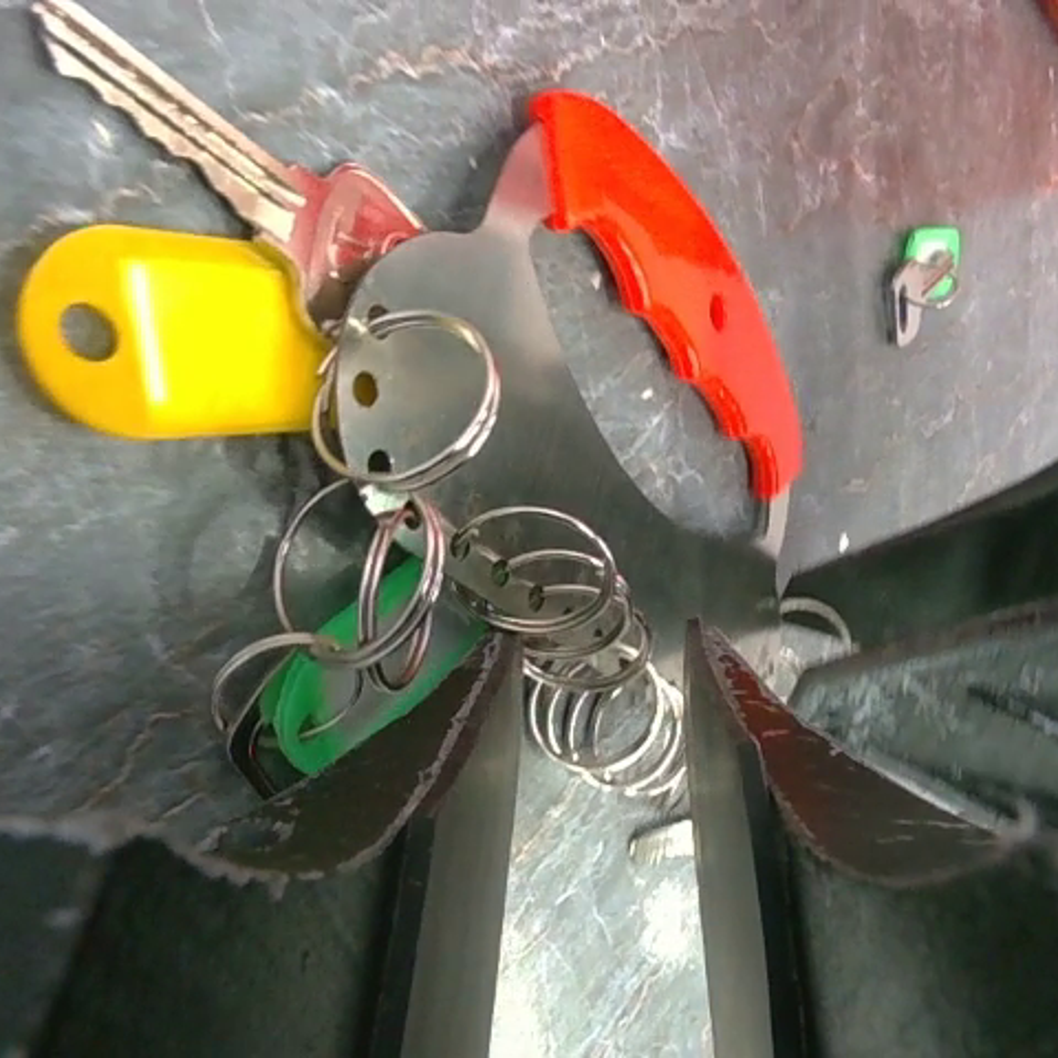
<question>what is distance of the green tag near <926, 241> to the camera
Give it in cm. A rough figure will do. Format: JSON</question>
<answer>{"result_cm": 30}</answer>
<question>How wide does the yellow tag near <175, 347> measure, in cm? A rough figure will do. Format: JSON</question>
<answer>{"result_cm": 2}</answer>
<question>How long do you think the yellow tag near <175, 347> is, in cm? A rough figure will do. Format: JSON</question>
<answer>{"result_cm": 3}</answer>
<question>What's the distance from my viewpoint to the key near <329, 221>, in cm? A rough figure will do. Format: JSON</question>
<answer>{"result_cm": 11}</answer>
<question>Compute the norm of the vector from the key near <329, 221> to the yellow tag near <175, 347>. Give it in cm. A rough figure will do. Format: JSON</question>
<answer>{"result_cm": 3}</answer>
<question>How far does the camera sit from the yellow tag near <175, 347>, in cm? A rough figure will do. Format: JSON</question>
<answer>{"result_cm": 10}</answer>
